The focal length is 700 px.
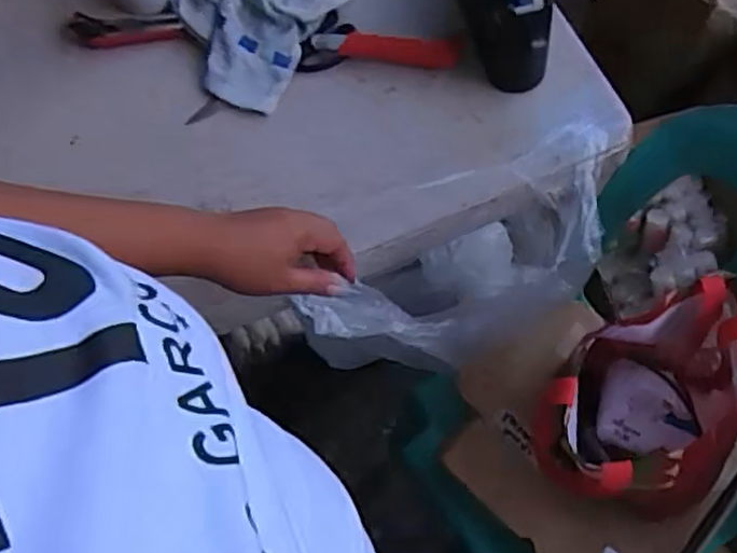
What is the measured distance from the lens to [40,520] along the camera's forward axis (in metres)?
0.186

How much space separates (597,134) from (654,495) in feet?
1.327

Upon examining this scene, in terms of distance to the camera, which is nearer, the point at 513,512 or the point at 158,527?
the point at 158,527

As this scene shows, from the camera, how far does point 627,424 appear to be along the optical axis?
684 millimetres

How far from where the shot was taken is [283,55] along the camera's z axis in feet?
2.304

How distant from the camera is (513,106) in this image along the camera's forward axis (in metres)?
0.672

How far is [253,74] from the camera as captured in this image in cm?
70.7

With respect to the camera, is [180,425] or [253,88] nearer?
[180,425]

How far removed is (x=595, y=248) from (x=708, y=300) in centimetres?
12.3

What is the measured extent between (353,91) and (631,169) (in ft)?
1.012

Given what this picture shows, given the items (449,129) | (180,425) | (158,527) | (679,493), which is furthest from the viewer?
(679,493)

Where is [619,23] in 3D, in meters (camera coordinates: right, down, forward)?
(0.506, -0.514, 1.347)

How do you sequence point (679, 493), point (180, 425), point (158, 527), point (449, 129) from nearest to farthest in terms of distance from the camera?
point (158, 527)
point (180, 425)
point (449, 129)
point (679, 493)

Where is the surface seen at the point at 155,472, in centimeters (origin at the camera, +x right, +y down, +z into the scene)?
(-5.8, 5.5, 21.0)

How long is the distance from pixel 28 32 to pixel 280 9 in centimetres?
26.7

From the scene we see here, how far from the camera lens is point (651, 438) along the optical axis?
0.674 meters

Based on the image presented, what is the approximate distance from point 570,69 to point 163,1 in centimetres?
42.0

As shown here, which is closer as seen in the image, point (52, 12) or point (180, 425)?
point (180, 425)

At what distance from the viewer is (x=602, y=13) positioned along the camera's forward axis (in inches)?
53.95

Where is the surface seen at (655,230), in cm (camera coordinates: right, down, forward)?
(50.5, -8.1, 117.5)

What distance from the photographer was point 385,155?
659 mm

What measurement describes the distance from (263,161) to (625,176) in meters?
0.382

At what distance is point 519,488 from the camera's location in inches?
30.83
